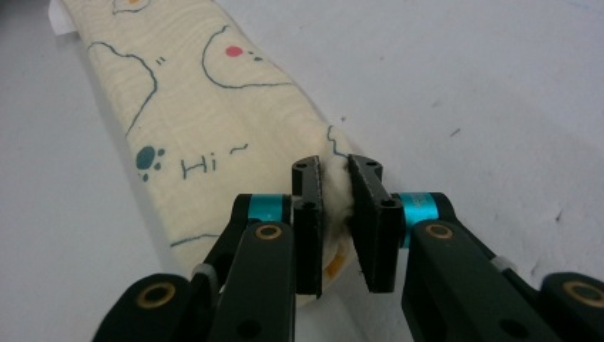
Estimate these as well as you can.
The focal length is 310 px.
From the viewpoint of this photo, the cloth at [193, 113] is 13.1cm away.
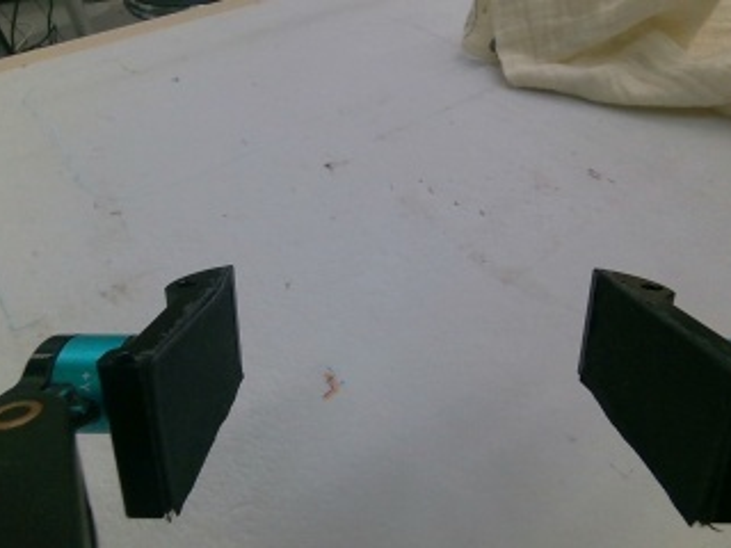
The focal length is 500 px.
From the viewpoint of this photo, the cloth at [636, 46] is 32.0cm away.
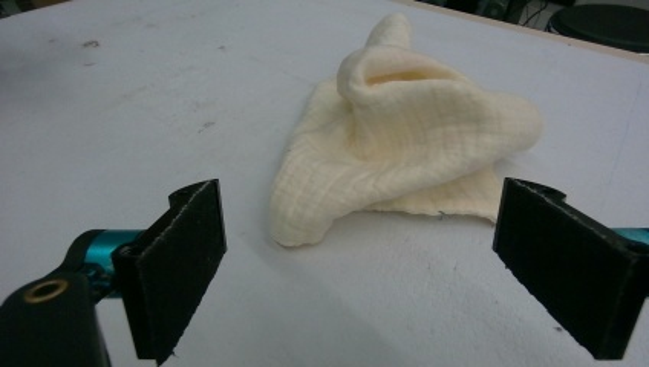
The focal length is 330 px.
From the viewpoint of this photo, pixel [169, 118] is 27.3cm away.
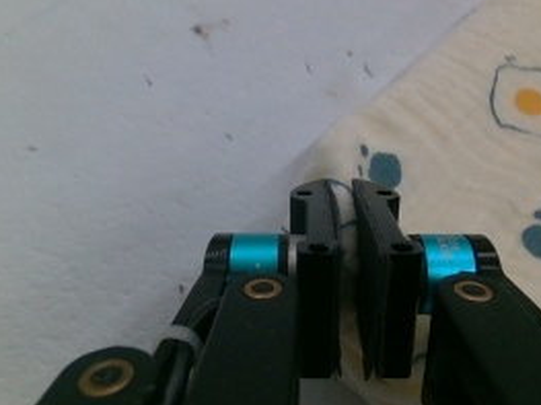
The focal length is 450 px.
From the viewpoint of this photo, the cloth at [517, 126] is 13.0cm away.
